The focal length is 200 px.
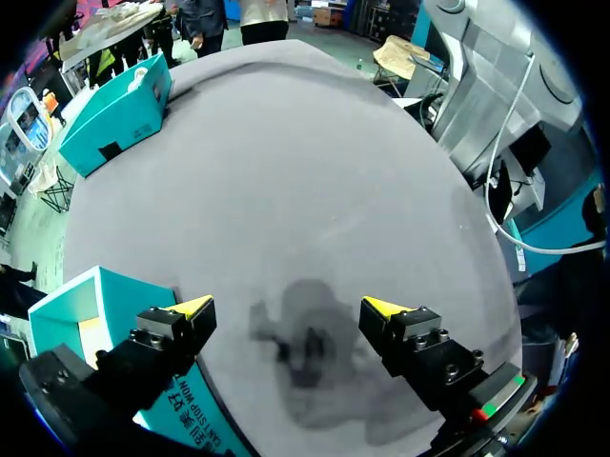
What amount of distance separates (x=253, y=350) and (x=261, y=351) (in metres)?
0.011

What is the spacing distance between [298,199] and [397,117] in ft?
1.188

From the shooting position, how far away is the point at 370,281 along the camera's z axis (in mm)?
253

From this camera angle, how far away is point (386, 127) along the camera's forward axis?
1.262ft

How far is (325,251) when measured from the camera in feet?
0.880

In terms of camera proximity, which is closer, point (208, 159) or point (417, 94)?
point (208, 159)

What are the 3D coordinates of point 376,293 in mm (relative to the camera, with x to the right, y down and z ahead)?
(105, 88, 247)

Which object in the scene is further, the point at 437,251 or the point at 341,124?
the point at 341,124

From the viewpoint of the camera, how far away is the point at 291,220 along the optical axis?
284mm

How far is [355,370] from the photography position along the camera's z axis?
205mm

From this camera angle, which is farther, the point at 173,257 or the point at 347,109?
the point at 347,109

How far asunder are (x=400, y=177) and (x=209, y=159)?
35.1 cm

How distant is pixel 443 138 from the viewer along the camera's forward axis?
59.0 cm

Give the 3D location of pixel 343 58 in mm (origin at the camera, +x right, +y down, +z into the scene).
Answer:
(658, -2439, 2077)

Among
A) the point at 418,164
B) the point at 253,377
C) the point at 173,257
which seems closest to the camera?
the point at 253,377

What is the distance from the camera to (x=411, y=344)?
0.060 m

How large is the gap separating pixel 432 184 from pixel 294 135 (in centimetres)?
28.6

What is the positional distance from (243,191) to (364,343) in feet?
0.913

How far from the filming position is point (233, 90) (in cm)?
43.1

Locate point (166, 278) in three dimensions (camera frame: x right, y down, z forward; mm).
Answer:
(-192, 74, 243)

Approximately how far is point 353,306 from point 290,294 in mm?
83

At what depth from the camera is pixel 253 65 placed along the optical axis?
51.2 centimetres

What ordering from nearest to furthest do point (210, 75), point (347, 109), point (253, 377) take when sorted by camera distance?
point (253, 377)
point (347, 109)
point (210, 75)
